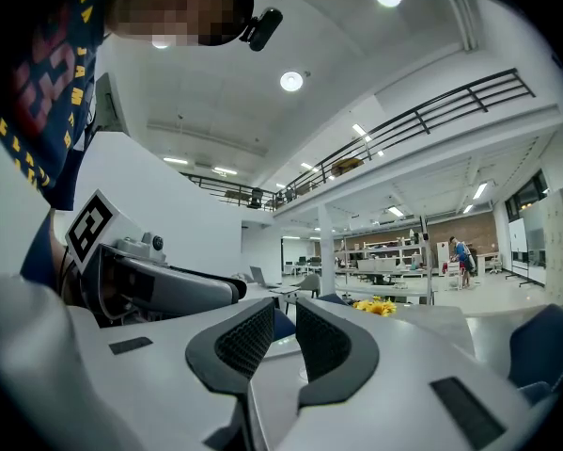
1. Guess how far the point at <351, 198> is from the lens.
322 cm from the camera.
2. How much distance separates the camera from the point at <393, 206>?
It's about 332 cm away.
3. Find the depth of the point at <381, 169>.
About 228 cm.
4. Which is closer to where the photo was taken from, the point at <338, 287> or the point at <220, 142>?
The point at <338, 287>, I think.
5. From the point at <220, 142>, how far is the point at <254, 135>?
I get 148 cm.
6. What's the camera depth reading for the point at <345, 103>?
Looks like 302 cm.
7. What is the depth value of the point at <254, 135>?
That's 498 cm.
